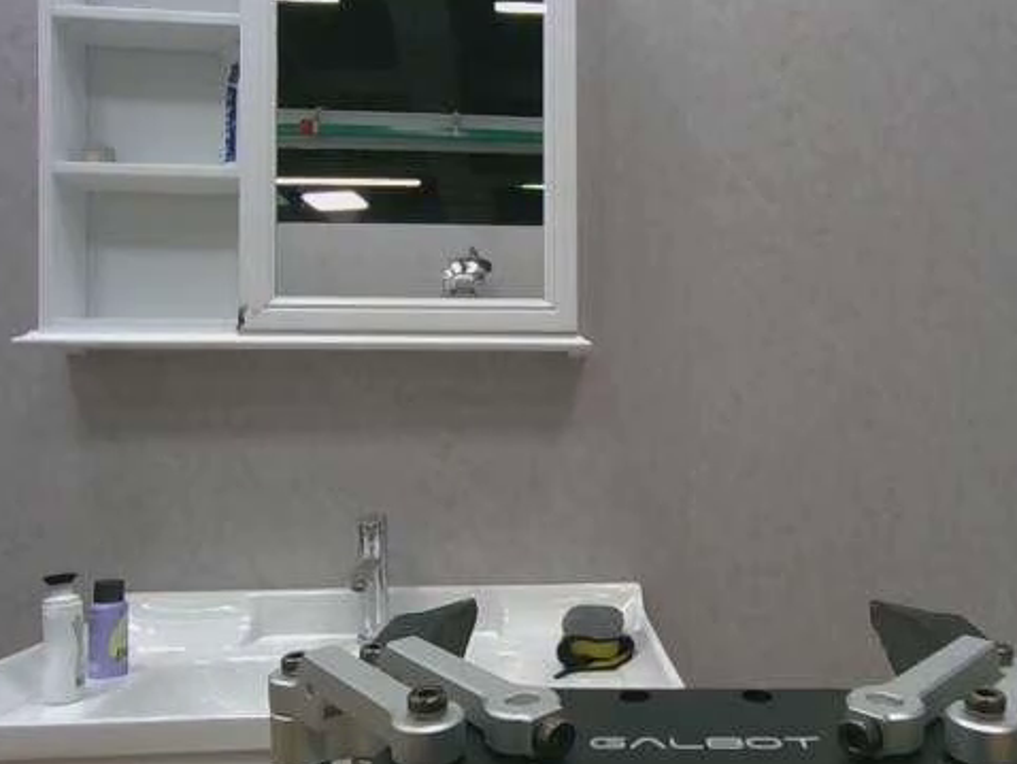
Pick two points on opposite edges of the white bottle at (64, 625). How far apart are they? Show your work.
Real size ≈ 14.9 cm
Opposite edges: (63, 703), (66, 573)
Apparent size = √((66 - 63)² + (703 - 573)²) = 130 px
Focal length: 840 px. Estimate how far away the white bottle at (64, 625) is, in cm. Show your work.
Distance = focal length · real size / apparent size = 840 · 14.9 / 130 = 96.3 cm
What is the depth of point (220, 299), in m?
1.251
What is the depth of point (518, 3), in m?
1.216
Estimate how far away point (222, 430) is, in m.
1.259
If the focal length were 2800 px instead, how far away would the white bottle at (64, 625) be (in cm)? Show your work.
Distance = focal length · real size / apparent size = 2800 · 14.9 / 130 = 320.9 cm
